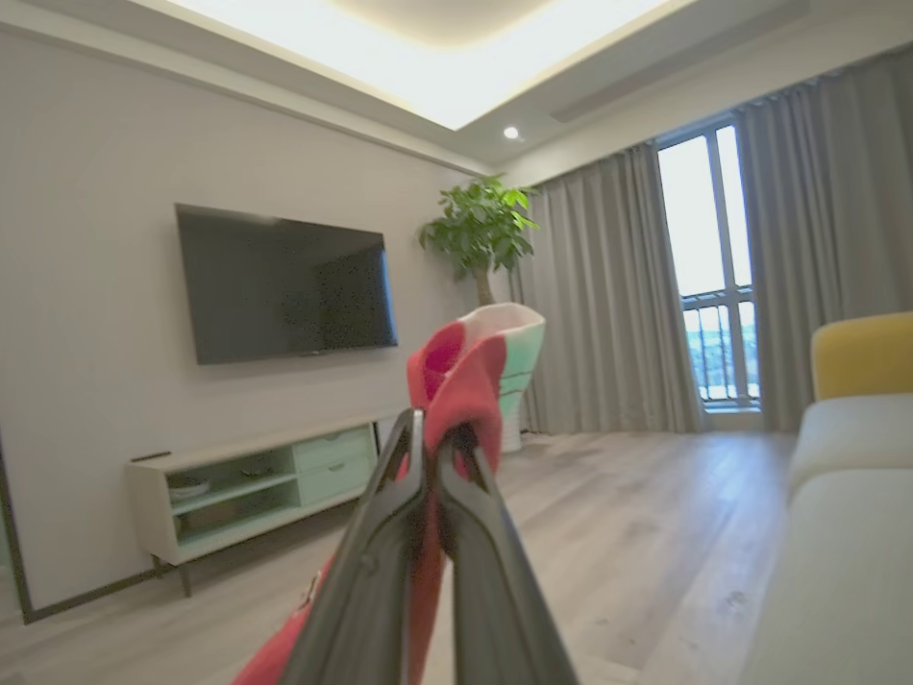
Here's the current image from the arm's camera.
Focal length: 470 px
What's the wall-mounted television at (x=282, y=282)'s width? No need to be exact. Don't use digits.
Two feet.
What's the camera's distance to the wall-mounted television at (x=282, y=282)? No need to be exact. Don't use digits.
Eight feet.
Of the two, the low cabinet at (x=244, y=480) and the potted plant at (x=480, y=225), which is closest to the camera?
The low cabinet.
